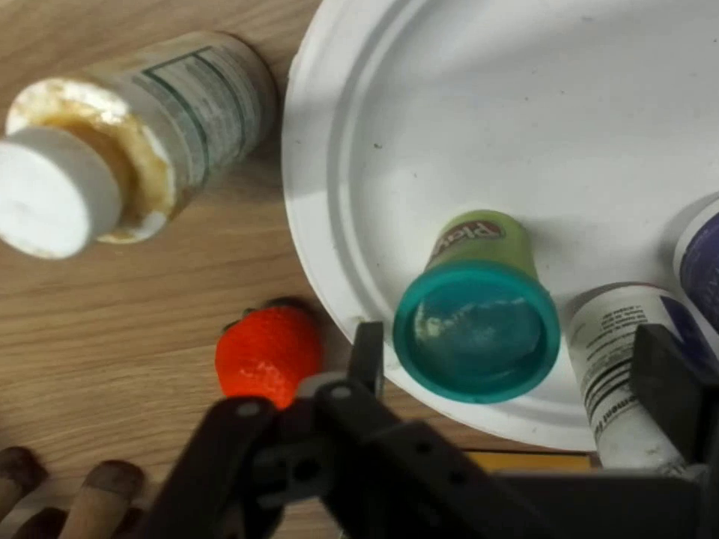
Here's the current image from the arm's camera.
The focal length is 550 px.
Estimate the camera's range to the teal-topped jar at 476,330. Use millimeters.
166 mm
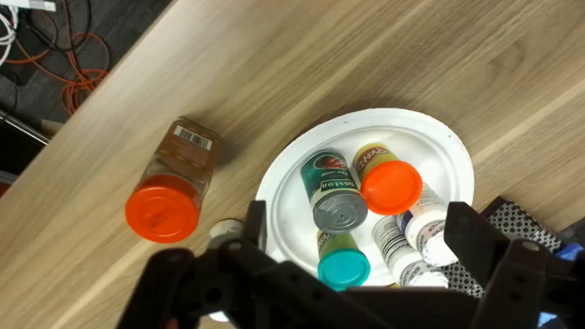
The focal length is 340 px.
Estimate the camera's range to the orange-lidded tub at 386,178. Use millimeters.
270 mm
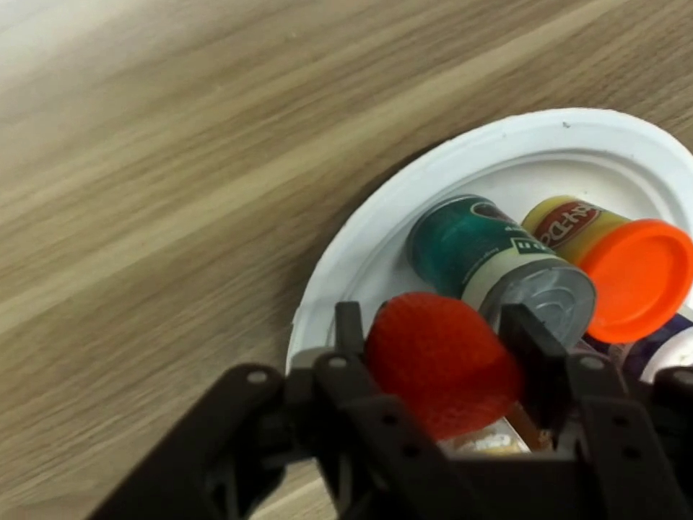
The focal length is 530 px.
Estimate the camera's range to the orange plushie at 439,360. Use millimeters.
140 mm
